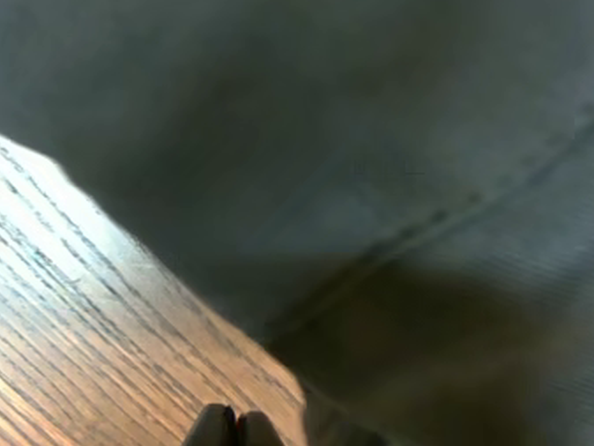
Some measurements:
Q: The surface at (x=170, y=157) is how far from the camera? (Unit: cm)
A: 10.9 cm.
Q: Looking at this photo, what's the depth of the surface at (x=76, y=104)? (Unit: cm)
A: 10.4 cm.
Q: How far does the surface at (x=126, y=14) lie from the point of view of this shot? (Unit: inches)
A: About 3.8 in.
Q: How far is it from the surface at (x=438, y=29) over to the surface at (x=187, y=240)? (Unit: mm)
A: About 61 mm.
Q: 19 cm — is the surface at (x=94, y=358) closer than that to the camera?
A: Yes
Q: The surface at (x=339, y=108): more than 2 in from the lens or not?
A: Yes
